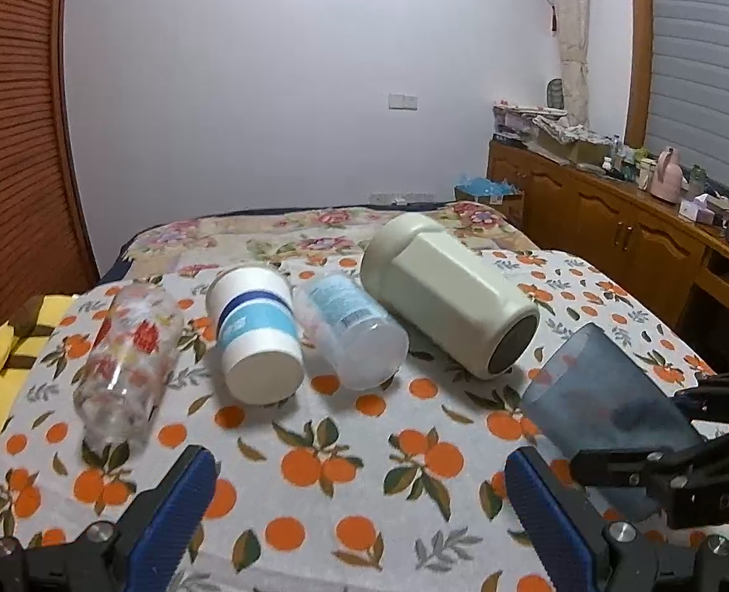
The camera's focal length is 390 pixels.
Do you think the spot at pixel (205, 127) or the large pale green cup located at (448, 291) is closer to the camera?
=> The large pale green cup located at (448, 291).
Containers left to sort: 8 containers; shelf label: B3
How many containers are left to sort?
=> There are 8 containers left to sort.
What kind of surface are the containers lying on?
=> A white cloth printed with oranges and leaves
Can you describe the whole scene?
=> Several bottles and cup-like containers lie on a white cloth printed with oranges and leaves, with dark gripper fingers at the bottom edge of the view. Another dark gripper reaches in from the right beside a translucent grey-blue container. Behind them are a floral cloth, a plain pale wall and a cluttered wooden cabinet.
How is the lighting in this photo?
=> Soft, fairly even indoor light
